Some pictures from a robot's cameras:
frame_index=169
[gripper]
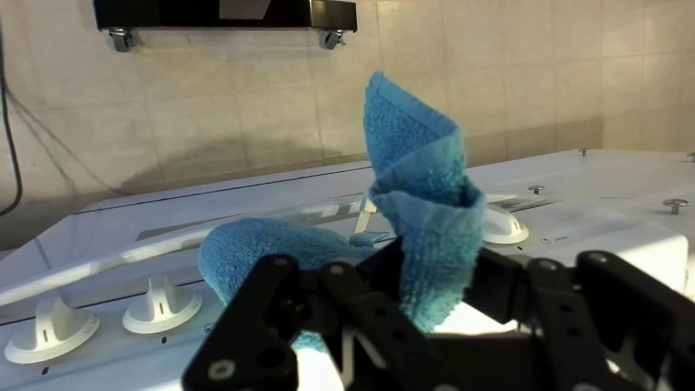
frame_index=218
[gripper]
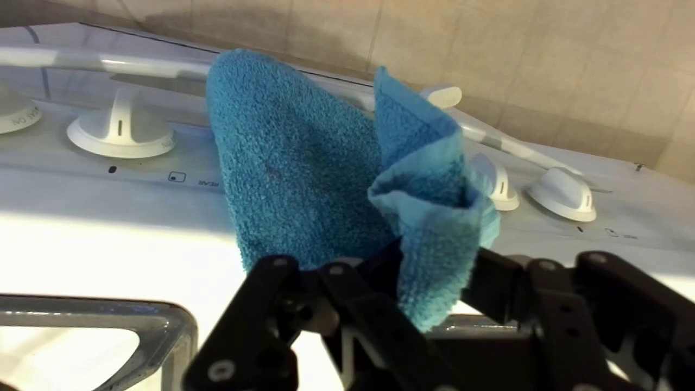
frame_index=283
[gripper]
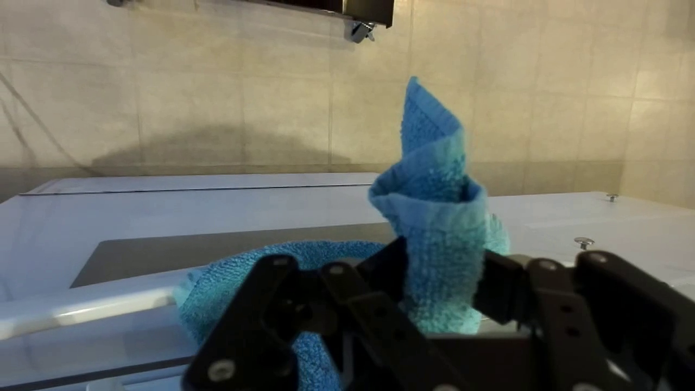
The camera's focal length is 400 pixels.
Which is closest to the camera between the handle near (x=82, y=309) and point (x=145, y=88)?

the handle near (x=82, y=309)

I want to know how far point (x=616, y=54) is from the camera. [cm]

around 135.6 centimeters

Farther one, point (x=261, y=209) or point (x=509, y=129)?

point (x=509, y=129)

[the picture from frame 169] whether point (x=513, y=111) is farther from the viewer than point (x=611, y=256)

yes

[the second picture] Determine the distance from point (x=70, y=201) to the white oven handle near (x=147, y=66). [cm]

around 15.1 centimeters

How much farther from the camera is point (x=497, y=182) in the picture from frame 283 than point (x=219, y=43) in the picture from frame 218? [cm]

25.4 centimeters

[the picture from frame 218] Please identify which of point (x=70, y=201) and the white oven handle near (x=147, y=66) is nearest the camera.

point (x=70, y=201)

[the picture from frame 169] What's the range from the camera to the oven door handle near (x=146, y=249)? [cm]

around 38.9 centimeters

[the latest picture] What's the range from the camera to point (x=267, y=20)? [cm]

around 97.9 centimeters

